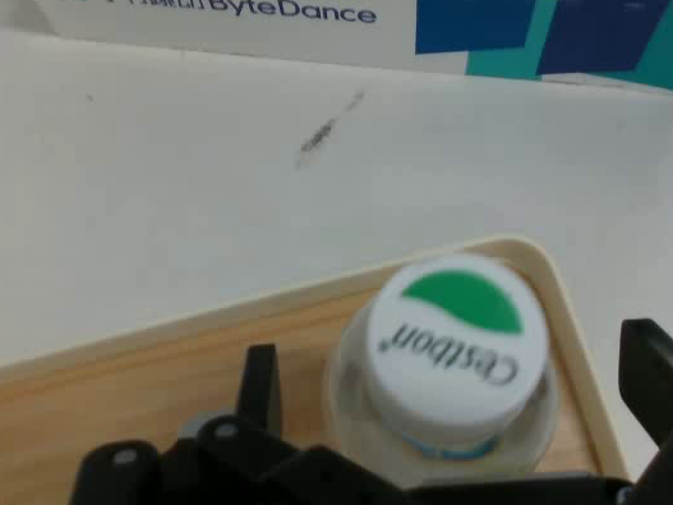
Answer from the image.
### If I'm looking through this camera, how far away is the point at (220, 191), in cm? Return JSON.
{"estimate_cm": 35.9}

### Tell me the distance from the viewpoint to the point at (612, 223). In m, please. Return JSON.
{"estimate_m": 0.340}

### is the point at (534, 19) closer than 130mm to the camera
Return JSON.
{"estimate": false}

